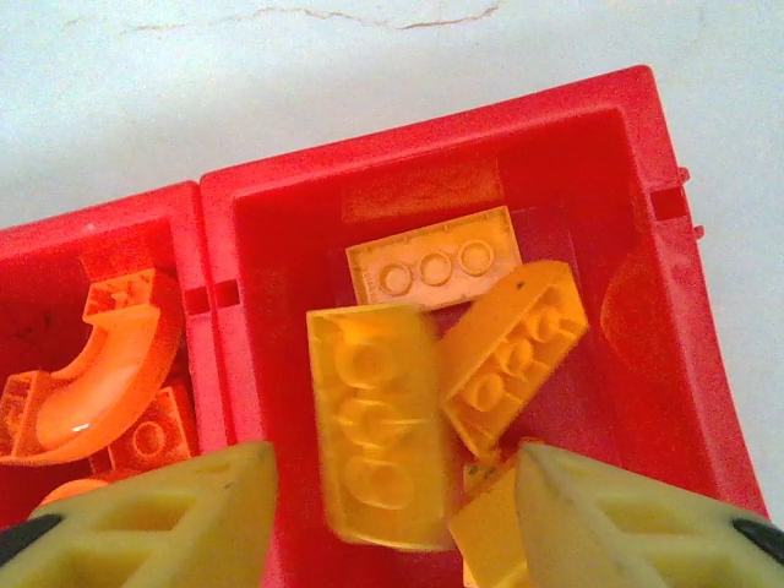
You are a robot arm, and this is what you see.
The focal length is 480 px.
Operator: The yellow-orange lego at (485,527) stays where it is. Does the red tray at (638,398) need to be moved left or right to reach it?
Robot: left
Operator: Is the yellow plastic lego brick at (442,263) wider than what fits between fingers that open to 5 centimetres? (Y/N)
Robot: N
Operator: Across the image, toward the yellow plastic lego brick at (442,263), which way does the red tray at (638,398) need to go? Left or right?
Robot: left
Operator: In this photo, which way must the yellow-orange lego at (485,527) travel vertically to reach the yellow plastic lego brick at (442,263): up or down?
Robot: up
